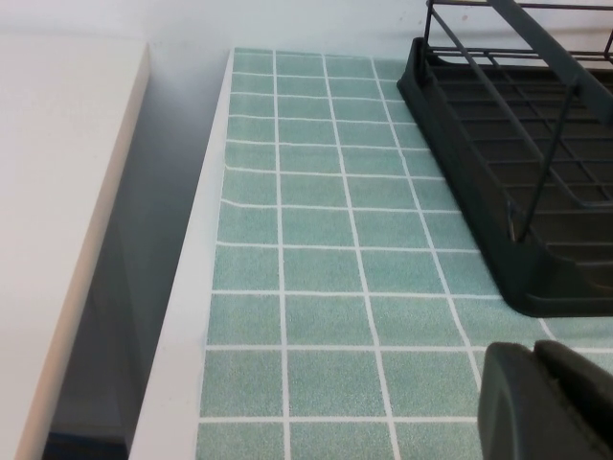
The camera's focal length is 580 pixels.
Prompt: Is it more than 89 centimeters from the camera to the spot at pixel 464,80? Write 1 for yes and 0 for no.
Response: 0

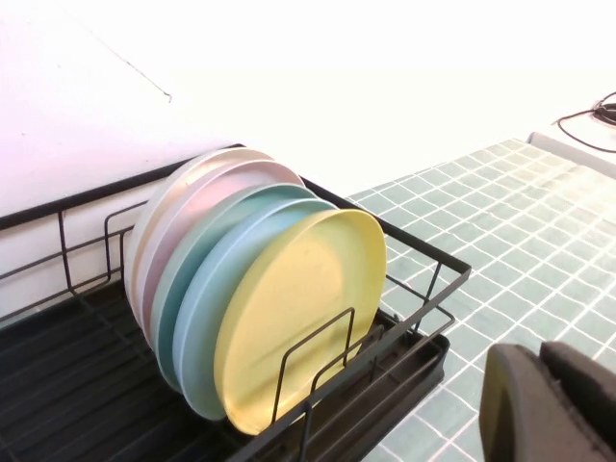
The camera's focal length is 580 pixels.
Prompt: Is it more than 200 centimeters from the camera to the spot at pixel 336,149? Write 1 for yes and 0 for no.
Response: 0

